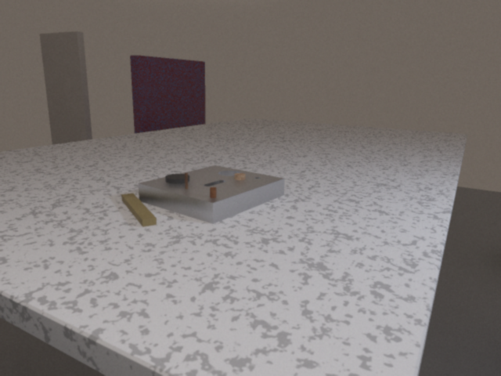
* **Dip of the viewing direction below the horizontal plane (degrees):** 15
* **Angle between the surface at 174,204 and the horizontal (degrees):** 90
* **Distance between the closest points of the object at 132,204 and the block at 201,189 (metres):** 0.005
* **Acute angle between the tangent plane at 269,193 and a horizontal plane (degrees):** 90
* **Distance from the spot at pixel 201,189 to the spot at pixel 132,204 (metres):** 0.100
